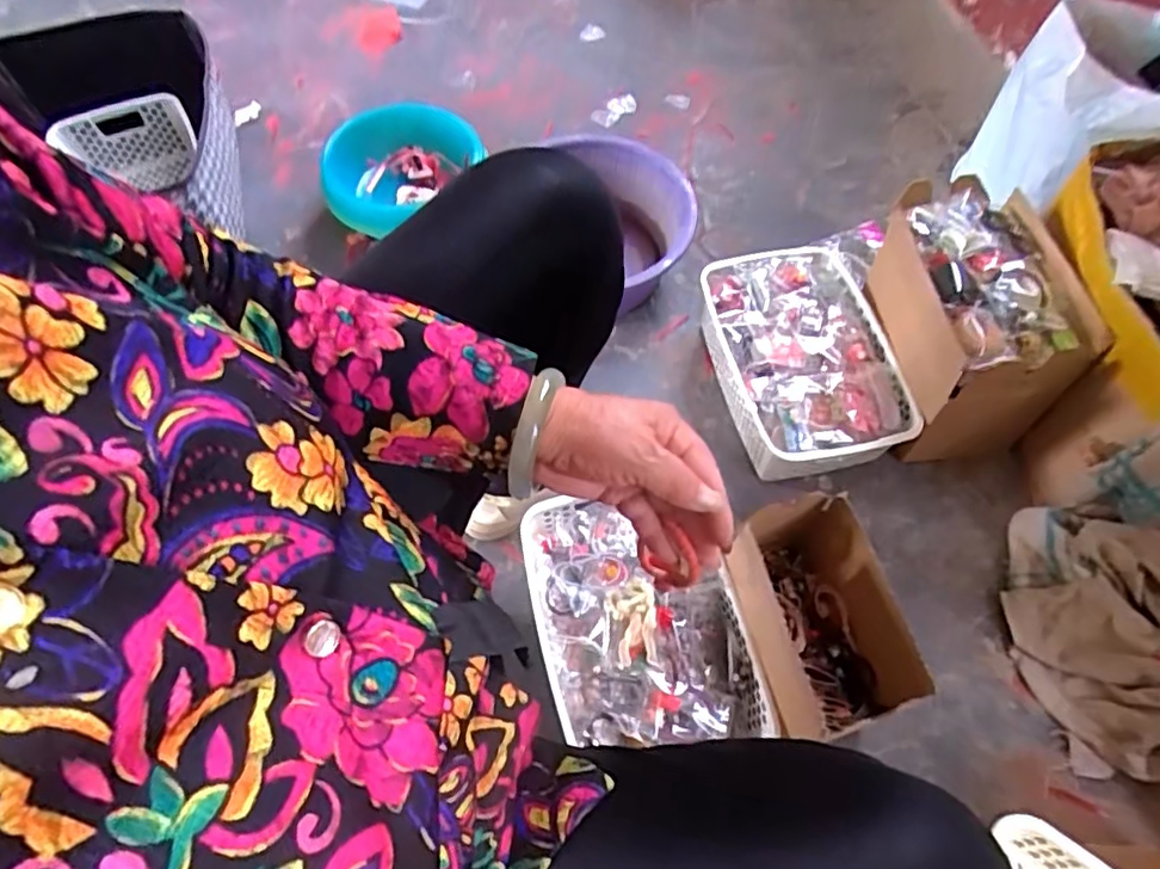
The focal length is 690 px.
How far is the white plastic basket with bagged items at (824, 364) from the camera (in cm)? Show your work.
Opposite edges: (756, 252), (848, 468)
Real size: about 28.9 cm
Size in pixels = sqrt((848 - 756)^2 + (468 - 252)^2) = 235 px
Depth = focal length * real size / size in pixels = 690 * 28.9 / 235 = 84.9 cm
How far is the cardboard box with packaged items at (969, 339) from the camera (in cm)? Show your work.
Opposite edges: (919, 180), (919, 462)
Real size: about 32.7 cm
Size in pixels = 462 - 180 = 282 px
Depth = focal length * real size / size in pixels = 690 * 32.7 / 282 = 80.0 cm
